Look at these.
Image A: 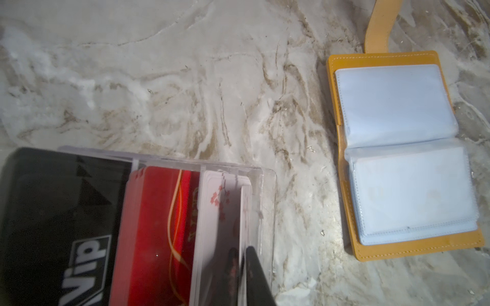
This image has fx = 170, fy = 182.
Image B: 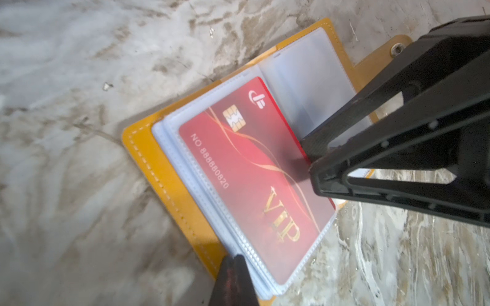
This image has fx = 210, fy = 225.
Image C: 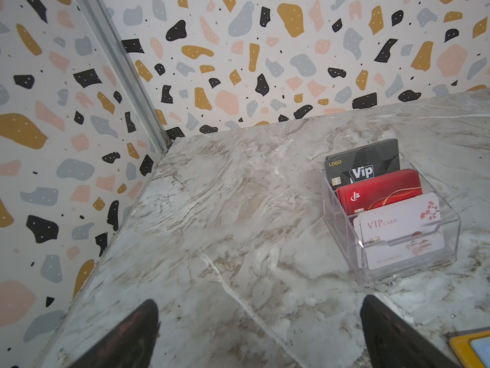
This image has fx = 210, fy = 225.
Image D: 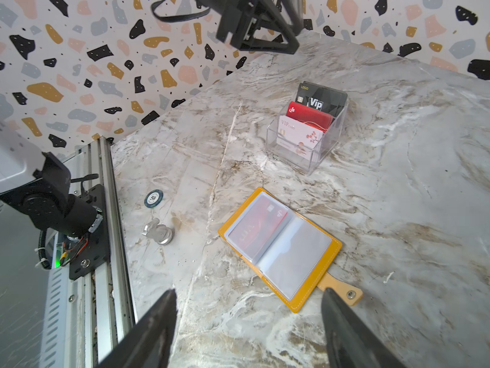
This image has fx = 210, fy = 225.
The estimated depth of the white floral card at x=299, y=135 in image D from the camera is 361 mm.
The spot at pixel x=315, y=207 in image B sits 120 mm from the camera.
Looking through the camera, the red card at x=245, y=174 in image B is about 100 mm away.
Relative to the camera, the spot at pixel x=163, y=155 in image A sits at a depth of 144 mm.
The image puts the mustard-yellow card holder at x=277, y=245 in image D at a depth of 294 mm.
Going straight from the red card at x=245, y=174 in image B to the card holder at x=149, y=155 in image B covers 44 mm.
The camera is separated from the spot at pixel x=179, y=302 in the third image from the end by 88 mm.
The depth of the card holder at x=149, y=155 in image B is 86 mm.
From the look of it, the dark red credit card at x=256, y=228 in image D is 314 mm from the camera.
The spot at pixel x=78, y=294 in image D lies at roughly 346 mm from the camera.
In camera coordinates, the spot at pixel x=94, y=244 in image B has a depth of 77 mm.
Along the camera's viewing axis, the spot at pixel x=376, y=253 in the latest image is 262 mm out.
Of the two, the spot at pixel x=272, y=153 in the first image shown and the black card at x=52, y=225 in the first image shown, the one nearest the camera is the black card at x=52, y=225 in the first image shown.
